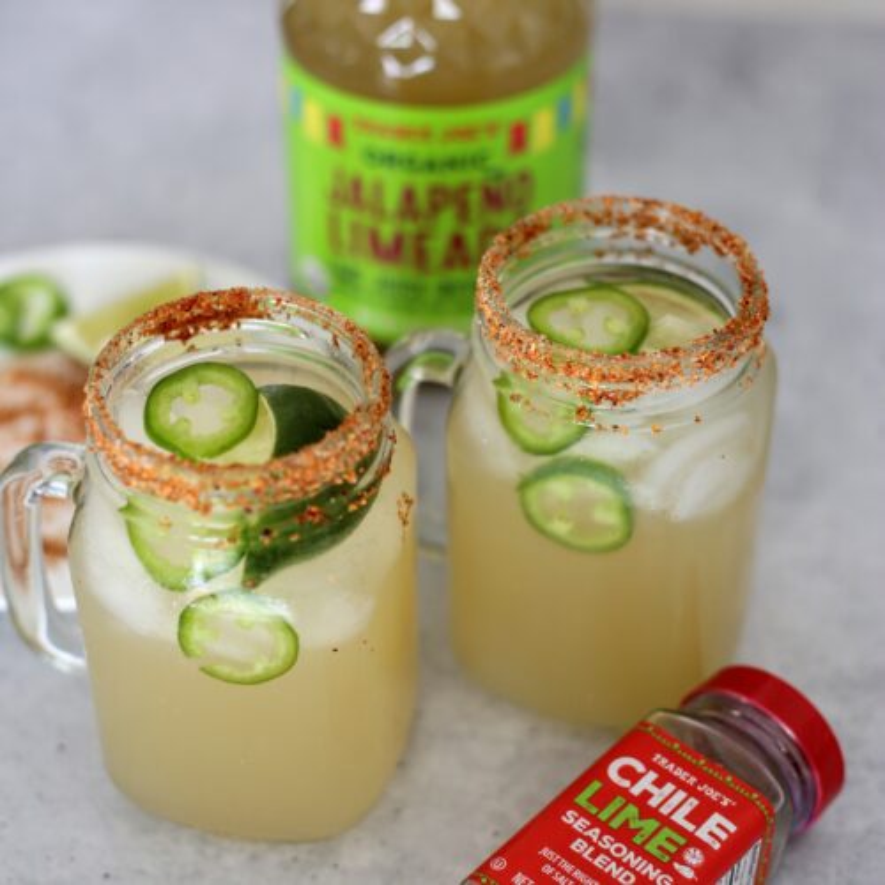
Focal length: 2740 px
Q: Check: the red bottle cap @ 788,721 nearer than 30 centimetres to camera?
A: No.
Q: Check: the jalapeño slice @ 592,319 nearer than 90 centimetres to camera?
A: Yes.
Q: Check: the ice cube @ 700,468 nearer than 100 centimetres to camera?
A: Yes.
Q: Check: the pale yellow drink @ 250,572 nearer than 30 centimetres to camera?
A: No.
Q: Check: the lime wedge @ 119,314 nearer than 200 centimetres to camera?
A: Yes.
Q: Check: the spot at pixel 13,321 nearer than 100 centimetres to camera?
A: Yes.
